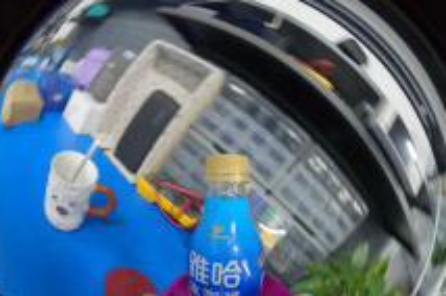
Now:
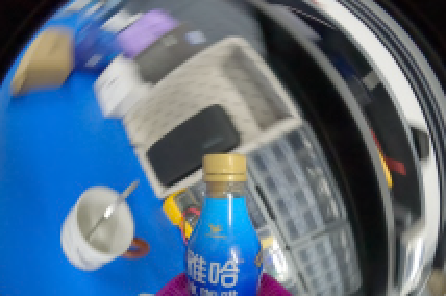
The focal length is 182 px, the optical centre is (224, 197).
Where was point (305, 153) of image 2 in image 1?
[243, 100]
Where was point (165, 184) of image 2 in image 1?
[133, 171]
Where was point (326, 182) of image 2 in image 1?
[274, 116]
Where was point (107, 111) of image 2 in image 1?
[76, 129]
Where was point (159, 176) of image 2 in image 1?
[127, 166]
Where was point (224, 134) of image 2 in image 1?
[166, 107]
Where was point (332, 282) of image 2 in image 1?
[335, 215]
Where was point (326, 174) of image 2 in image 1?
[270, 109]
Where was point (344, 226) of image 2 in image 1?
[313, 148]
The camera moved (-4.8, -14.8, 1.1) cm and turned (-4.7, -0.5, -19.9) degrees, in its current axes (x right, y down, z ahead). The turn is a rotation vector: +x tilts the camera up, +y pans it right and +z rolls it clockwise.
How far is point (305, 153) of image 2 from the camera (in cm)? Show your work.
In image 1: (243, 100)
Lens distortion: too large to triangulate
Depth by eye ~ 39.1 cm
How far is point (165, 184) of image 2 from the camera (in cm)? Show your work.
In image 1: (133, 171)
Lens distortion: too large to triangulate
Depth by eye ~ 41.0 cm
